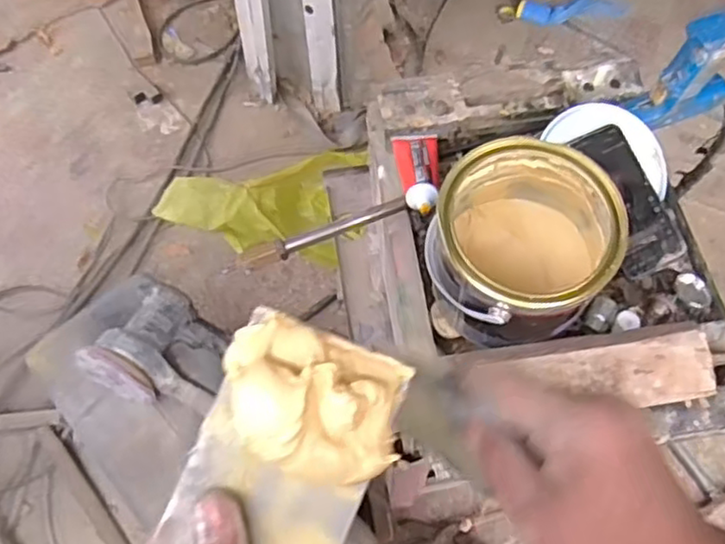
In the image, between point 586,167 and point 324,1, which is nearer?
point 586,167

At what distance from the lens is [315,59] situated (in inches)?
68.97

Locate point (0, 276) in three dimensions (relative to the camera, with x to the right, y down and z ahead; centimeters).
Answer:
(-87.2, 0.2, 172.6)

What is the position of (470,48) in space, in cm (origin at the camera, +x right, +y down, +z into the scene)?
(33.8, -69.3, 201.1)

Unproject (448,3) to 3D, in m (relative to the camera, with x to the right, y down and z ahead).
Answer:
(0.285, -0.885, 2.126)

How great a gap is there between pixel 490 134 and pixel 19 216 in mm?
1442

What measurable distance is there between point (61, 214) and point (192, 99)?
47.0 cm

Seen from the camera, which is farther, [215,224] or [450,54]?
[450,54]

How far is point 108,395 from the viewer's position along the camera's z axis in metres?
1.216

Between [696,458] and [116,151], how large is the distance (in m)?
1.617

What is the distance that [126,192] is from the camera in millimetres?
1815

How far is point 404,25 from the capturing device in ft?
6.763

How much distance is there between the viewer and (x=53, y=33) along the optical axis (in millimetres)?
2086

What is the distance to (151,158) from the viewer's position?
1.855 meters

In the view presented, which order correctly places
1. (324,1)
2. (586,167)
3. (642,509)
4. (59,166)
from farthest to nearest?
(59,166) > (324,1) > (586,167) > (642,509)

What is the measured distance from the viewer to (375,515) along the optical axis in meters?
1.279

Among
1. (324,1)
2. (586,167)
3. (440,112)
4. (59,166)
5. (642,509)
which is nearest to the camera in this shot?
(642,509)

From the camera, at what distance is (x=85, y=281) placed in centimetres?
172.2

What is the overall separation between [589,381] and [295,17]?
4.535ft

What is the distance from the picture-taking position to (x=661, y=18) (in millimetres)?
2029

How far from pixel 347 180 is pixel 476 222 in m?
0.445

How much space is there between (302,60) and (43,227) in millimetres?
790

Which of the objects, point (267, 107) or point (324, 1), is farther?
point (267, 107)
